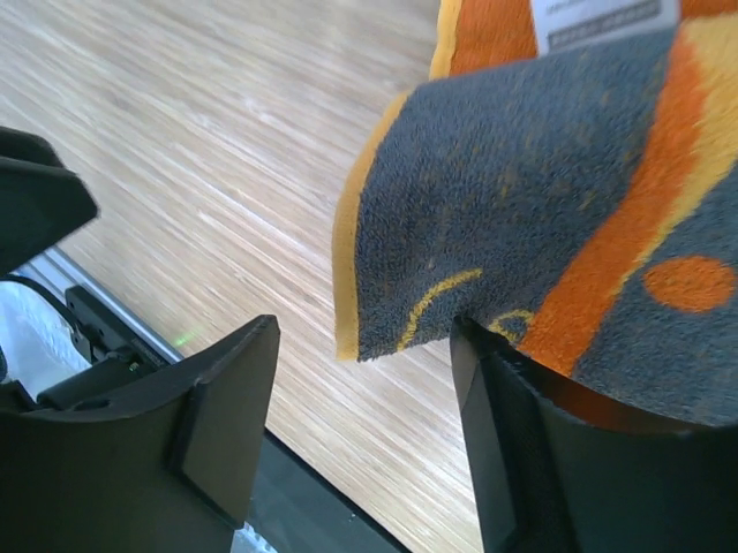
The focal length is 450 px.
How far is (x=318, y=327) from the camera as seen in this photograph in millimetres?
224

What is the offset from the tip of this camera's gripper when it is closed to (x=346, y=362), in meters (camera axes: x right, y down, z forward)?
(-0.009, 0.024, 0.072)

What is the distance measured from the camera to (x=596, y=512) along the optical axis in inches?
2.43

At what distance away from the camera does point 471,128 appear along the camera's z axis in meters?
0.106

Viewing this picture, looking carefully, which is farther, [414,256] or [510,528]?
[414,256]

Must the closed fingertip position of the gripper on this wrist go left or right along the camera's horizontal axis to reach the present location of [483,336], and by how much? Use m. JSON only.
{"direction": "right", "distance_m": 0.034}

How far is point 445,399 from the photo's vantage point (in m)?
0.195

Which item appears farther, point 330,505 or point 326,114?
point 330,505

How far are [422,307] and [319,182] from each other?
0.084 m

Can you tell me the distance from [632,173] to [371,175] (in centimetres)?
6.1

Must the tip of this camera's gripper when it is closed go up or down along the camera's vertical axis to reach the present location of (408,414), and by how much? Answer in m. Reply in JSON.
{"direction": "down", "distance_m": 0.047}

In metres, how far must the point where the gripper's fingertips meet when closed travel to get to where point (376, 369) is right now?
0.068

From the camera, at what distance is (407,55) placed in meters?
0.151

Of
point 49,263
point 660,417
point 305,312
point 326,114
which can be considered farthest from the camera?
point 49,263

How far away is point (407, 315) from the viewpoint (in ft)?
0.440

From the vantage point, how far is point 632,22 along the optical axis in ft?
0.343

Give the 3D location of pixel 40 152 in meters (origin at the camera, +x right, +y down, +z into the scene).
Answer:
(-0.089, -0.033, 0.121)

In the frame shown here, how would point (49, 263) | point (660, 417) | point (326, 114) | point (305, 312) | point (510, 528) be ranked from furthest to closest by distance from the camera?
point (49, 263)
point (305, 312)
point (326, 114)
point (510, 528)
point (660, 417)

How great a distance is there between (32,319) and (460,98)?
505 mm

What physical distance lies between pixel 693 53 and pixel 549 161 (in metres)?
0.034

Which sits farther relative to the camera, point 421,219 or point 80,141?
point 80,141

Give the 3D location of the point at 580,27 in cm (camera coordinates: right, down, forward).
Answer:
(5.2, -6.2, 11.0)

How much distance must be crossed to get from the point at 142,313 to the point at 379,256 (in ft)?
0.866

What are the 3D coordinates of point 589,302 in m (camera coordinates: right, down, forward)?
(0.062, 0.007, 0.127)

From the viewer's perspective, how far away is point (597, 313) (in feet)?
0.419

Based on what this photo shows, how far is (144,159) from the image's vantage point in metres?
0.255

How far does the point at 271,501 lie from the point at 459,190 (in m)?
0.277
